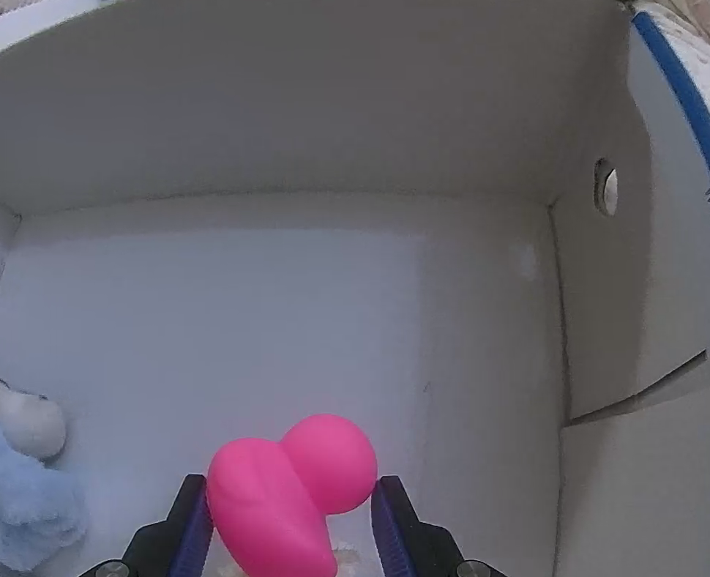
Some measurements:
Q1. From where the camera is, is point x=102, y=59 the more distant one compared to point x=310, y=216?
A1. no

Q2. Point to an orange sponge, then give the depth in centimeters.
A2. not in the image

Q3. Point x=331, y=318 and the pink duck located at x=292, y=504: distance? Round it.
A3. about 11cm

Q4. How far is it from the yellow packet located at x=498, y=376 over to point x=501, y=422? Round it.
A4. yellow packet not found

